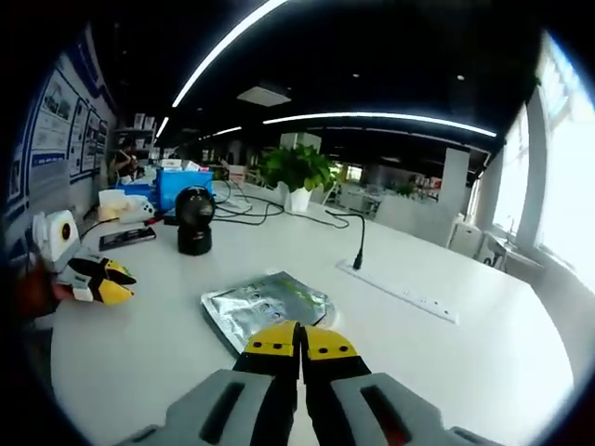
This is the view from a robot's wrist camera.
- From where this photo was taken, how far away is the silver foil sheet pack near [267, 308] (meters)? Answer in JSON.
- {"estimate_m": 0.24}
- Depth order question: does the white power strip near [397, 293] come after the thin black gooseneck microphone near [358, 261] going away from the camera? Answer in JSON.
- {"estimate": false}
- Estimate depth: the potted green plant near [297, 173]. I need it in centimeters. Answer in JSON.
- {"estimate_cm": 81}
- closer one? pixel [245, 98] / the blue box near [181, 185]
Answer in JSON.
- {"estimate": "blue box near [181, 185]"}
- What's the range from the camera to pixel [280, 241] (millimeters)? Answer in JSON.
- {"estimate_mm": 524}
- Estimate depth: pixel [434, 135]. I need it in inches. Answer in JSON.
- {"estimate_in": 144}
